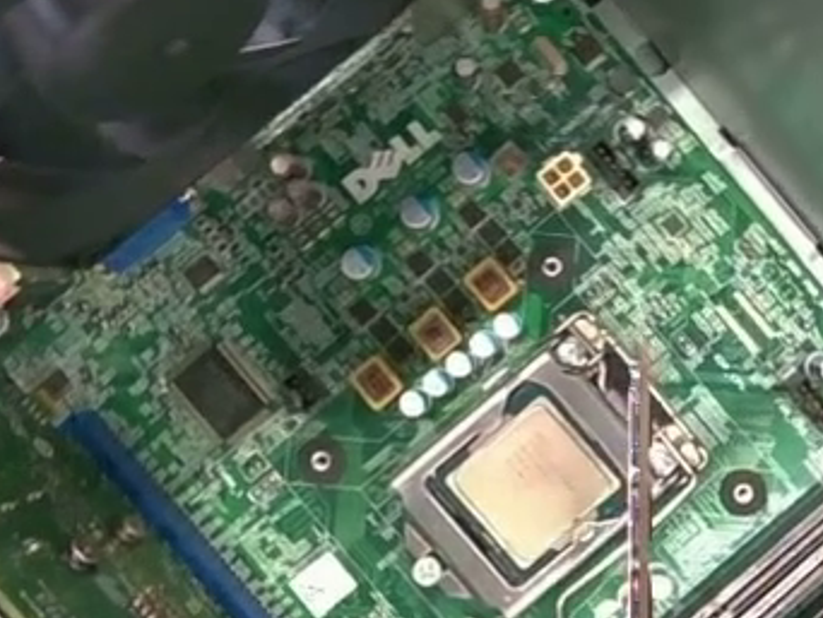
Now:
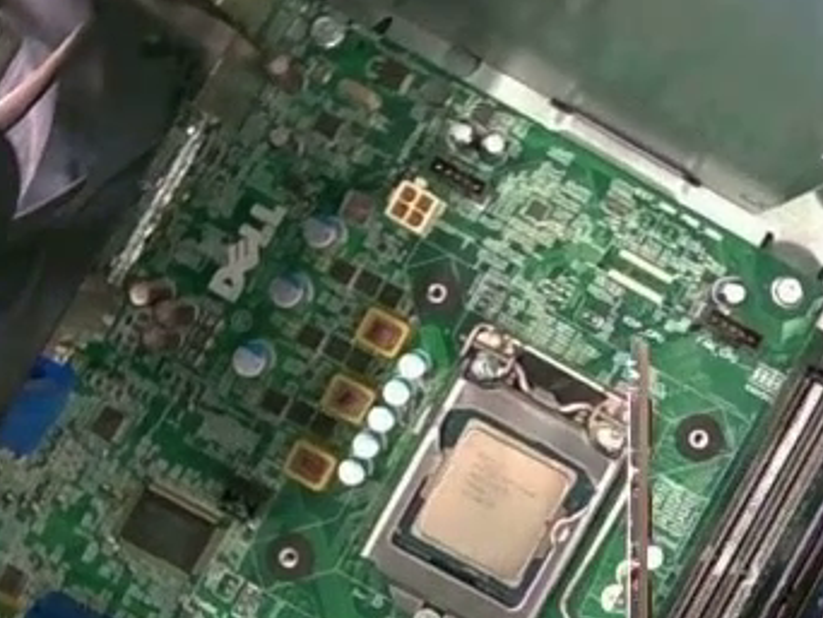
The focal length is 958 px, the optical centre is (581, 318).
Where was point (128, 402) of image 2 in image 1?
[228, 259]
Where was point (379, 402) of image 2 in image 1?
[462, 348]
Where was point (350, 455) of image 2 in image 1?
[415, 387]
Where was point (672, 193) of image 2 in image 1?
[802, 256]
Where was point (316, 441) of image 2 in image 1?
[390, 362]
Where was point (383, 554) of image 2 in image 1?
[412, 491]
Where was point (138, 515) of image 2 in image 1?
[197, 368]
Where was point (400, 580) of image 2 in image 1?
[418, 522]
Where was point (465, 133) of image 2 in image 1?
[637, 129]
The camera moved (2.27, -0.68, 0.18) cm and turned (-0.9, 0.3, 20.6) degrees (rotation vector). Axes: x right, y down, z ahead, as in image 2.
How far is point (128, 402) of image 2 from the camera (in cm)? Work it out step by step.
Match in image 1: (228, 259)
Lens distortion: small
Without the rotation = (228, 259) rotated by (0.9, -0.3, -20.6) degrees = (222, 373)
Parallax in x = 222 - 128 = 94 px
Pixels from centre = 222 - 581 = -359 px
Depth = (focal length * move right - pixels from centre * move ahead) / parallax = (958 * 2.27 - (-359) * 0.18) / 94 = (2174.66 - (-64.62)) / 94 = 2239.28 / 94 = 23.8 cm
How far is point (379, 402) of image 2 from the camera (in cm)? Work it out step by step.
Match in image 1: (462, 348)
Lens distortion: small
Without the rotation = (462, 348) rotated by (0.9, -0.3, -20.6) degrees = (473, 374)
Parallax in x = 473 - 379 = 94 px
Pixels from centre = 473 - 581 = -108 px
Depth = (focal length * move right - pixels from centre * move ahead) / parallax = (958 * 2.27 - (-108) * 0.18) / 94 = (2174.66 - (-19.44)) / 94 = 2194.1 / 94 = 23.3 cm
